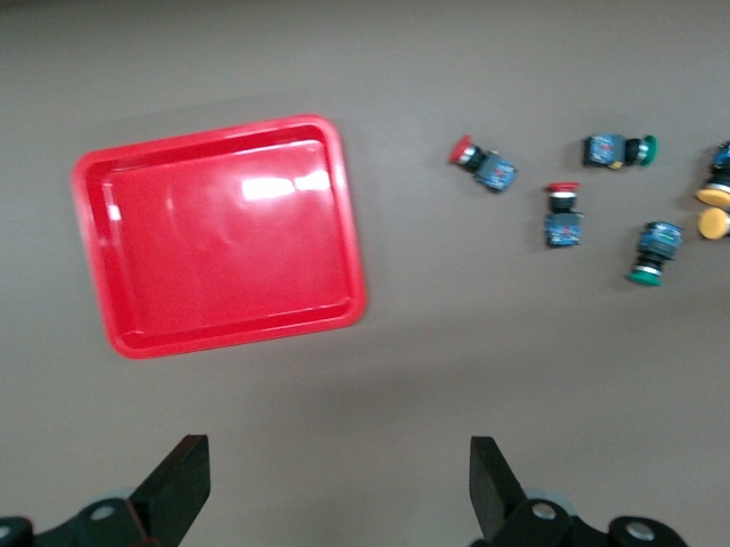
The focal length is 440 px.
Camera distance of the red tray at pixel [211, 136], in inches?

Its depth is about 21 in.

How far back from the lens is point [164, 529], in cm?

Somewhere near 12 cm.

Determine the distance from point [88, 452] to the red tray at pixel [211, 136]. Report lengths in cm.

Straight line: 46 cm.

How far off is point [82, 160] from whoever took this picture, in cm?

Its depth is about 53 cm.

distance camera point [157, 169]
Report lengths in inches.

The camera is 22 in from point [157, 169].

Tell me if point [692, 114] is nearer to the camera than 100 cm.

yep

